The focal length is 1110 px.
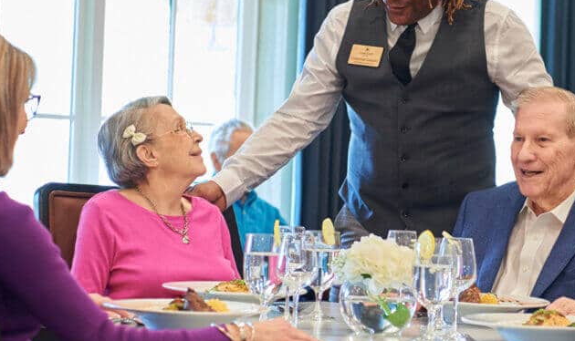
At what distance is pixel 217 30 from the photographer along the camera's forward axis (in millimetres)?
5830

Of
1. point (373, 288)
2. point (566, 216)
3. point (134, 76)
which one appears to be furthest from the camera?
point (134, 76)

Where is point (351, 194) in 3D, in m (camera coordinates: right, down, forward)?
(0.21, 0.08, 3.59)

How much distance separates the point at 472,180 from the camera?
345 centimetres

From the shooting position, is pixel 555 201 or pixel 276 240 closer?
pixel 276 240

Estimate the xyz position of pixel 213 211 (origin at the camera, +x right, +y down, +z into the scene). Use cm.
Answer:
(-21, 12, 312)

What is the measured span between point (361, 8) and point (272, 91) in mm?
2396

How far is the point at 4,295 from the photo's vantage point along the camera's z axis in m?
1.76

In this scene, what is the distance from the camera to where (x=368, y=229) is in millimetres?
3483

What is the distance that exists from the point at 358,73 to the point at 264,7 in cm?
251

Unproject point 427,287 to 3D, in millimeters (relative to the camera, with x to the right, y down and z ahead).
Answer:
(267, 224, 2123)

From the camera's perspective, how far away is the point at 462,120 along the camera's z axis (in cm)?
342

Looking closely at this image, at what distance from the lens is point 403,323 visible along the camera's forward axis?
2.15 metres

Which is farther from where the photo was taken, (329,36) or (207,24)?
(207,24)

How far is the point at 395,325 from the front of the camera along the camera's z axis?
2.14 metres

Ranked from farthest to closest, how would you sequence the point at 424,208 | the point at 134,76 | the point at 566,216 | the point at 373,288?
the point at 134,76 → the point at 424,208 → the point at 566,216 → the point at 373,288

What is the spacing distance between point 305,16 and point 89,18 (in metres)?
1.09

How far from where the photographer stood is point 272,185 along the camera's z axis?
5.81 meters

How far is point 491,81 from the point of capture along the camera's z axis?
3411mm

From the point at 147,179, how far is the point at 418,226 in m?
0.90

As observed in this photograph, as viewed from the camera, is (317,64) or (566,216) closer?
(566,216)

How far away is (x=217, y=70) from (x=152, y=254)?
3.07 metres

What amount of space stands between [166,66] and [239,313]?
12.3ft
